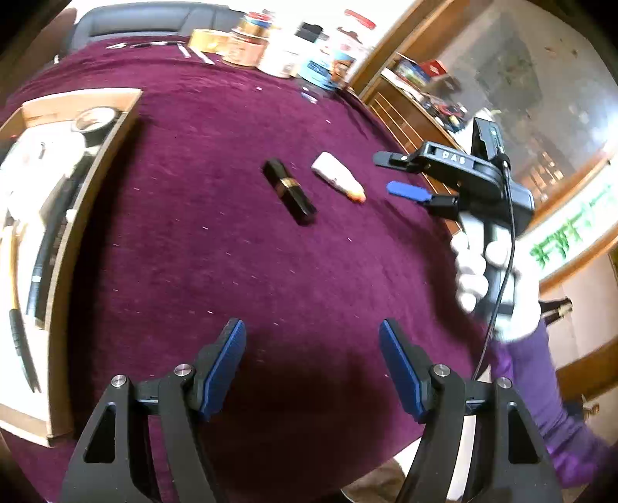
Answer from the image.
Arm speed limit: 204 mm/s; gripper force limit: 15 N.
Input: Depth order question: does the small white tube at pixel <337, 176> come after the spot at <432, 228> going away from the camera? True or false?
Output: False.
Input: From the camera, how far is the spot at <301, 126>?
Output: The distance from the camera to the spot at <301, 126> is 320 mm.
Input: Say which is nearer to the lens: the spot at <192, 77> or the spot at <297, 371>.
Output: In the comparison between the spot at <192, 77> and the spot at <297, 371>, the closer to the camera is the spot at <297, 371>.
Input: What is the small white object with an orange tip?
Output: It looks like a small white tube with an orange cap.
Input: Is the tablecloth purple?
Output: Yes, the tablecloth is dark purple.
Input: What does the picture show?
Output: A gripper's blue-tipped jaws reach over a table with a dark purple cloth, holding a black object, a white tube, a tray of items and some containers, while a gloved hand holds another gripper device at the right.
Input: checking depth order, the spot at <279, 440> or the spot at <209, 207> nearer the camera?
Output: In the comparison between the spot at <279, 440> and the spot at <209, 207>, the closer to the camera is the spot at <279, 440>.
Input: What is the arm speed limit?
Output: The arm speed limit is 204 mm/s.
